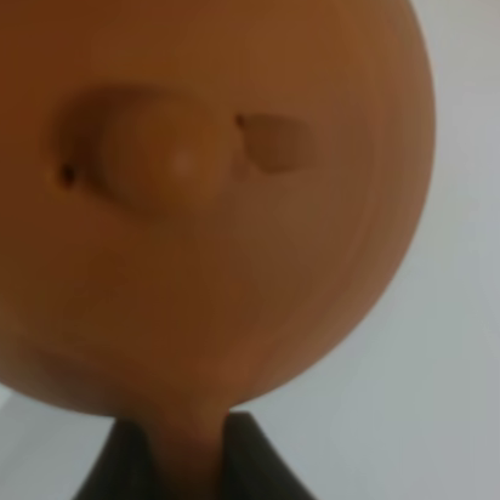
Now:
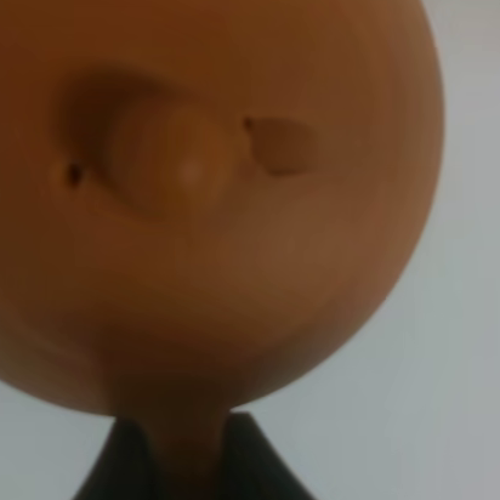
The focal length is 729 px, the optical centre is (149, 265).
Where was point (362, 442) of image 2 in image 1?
[482, 394]
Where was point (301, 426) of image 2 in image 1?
[412, 392]
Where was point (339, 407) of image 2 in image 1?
[447, 363]
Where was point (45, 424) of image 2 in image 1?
hidden
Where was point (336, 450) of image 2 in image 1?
[456, 409]
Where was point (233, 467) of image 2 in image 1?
on the gripper
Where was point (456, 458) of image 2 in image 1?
out of view
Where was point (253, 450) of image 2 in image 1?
on the gripper
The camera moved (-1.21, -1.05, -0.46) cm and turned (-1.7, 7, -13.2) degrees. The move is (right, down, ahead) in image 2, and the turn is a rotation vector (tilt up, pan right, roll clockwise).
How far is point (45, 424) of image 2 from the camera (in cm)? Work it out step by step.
In image 1: hidden, so can't triangulate
Estimated depth: about 42.2 cm
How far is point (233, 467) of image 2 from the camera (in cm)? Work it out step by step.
In image 1: it moves with the camera, so can't triangulate
Estimated depth: about 9.7 cm
